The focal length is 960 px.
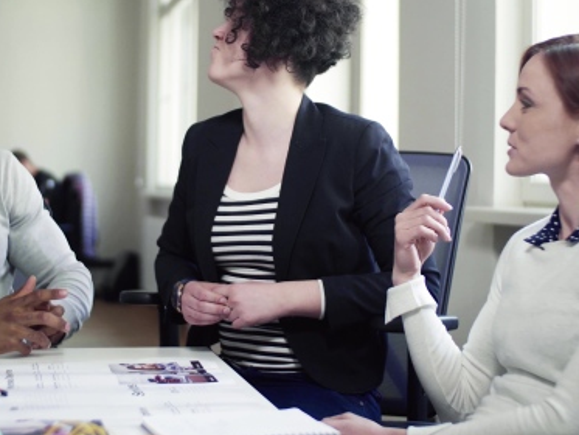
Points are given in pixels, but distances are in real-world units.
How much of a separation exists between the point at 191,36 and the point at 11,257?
5478 mm

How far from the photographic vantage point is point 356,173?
1914 mm

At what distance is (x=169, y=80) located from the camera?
26.6ft

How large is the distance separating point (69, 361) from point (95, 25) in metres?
7.51

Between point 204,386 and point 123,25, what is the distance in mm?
7778

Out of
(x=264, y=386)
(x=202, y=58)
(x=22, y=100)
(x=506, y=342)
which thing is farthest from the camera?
(x=22, y=100)

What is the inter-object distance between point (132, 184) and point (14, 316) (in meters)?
7.44

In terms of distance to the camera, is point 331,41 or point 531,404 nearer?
point 531,404

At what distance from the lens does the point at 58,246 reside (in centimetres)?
211

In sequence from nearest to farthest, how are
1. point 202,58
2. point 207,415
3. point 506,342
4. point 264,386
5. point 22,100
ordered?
1. point 207,415
2. point 506,342
3. point 264,386
4. point 202,58
5. point 22,100

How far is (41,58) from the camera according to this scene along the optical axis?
8574mm

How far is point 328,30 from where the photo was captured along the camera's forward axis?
6.69 feet

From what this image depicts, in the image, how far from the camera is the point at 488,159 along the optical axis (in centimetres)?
284

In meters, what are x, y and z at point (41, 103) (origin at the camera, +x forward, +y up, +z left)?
(8.60, 1.03, 2.25)

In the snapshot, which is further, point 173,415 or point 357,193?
point 357,193

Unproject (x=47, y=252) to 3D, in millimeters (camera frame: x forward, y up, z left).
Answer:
(2079, -76, 529)

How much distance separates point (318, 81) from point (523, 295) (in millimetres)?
3030

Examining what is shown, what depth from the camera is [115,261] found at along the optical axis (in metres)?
8.82

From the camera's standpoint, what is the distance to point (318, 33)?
6.64 feet

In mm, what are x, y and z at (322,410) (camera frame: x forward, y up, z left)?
(1766, -354, -59)

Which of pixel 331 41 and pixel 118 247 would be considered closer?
pixel 331 41

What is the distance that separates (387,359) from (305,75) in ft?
2.09

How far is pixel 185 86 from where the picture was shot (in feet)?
24.9
